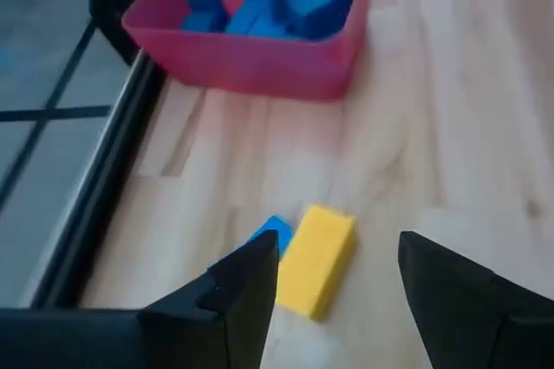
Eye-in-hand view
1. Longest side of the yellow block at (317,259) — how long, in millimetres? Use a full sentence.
The overall length of the yellow block at (317,259) works out to 63 millimetres.
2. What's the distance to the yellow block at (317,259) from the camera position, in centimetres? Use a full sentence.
The yellow block at (317,259) is at a depth of 18.9 centimetres.
